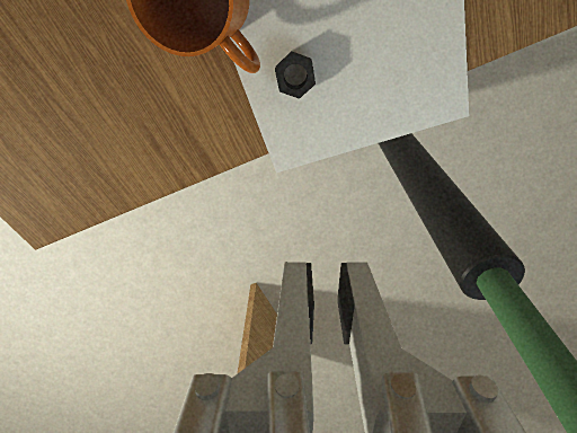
Input: Determine whether the nut at pixel 298,88 or pixel 64,206 is closer to the camera.
Output: The nut at pixel 298,88.
Input: I'd like the distance from the camera to pixel 371,193. Use m.
Output: 1.471 meters.
Input: Tell me if pixel 384,230 is farther away than the mug at pixel 196,27.
Output: Yes.
Input: Can you estimate how far the mug at pixel 196,27 is from the nut at pixel 298,88 (m)?
Output: 0.117 meters.
Input: Pixel 566,236: more than 0.8 meters from the lens or not?
Output: Yes.
Input: Range to pixel 435,11 (m)?
Output: 0.334 meters.
Input: So how far away from us is pixel 393,15 in this picture (m)?
Output: 0.336 meters.
Input: Can you tell how far pixel 486,135 is from the camera (m)?
Output: 1.326 meters.
